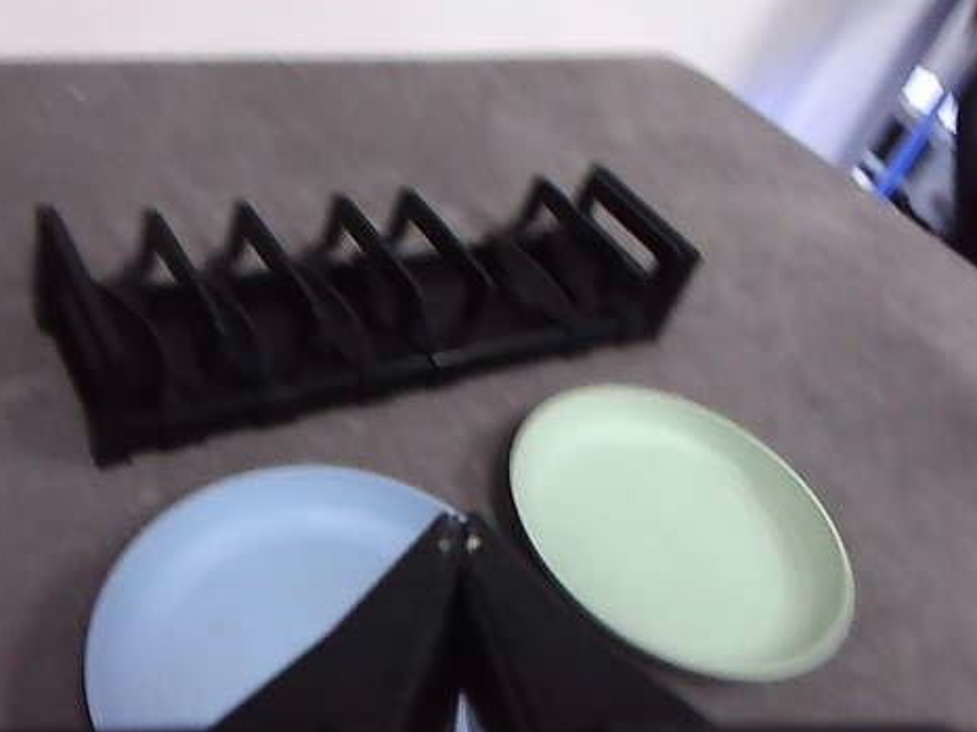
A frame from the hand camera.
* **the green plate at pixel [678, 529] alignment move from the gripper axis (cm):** 12.7 to the right, 21.7 down
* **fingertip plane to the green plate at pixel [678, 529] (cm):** 36.7
